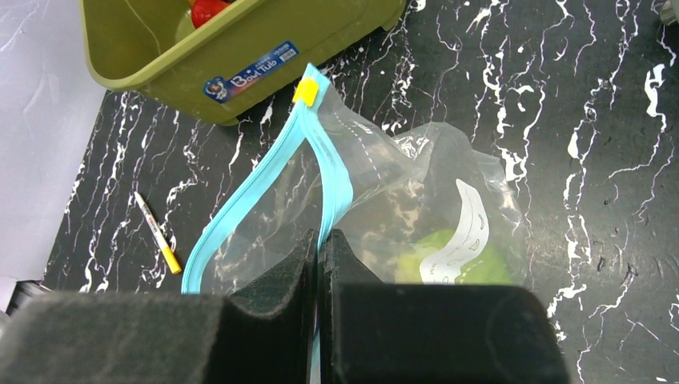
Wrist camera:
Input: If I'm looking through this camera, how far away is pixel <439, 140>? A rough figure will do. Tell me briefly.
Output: The range from the camera to pixel <439, 140> is 38 cm.
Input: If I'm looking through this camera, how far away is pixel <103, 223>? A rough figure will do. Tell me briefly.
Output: The range from the camera to pixel <103, 223> is 57 cm.
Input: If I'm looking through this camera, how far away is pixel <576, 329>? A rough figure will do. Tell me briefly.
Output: The range from the camera to pixel <576, 329> is 31 cm.
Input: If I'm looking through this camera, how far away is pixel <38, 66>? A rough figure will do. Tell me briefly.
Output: The range from the camera to pixel <38, 66> is 58 cm.
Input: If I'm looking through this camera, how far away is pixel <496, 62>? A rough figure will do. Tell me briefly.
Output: The range from the camera to pixel <496, 62> is 38 cm.
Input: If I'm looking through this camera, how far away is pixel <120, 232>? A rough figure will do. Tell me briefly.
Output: The range from the camera to pixel <120, 232> is 55 cm.
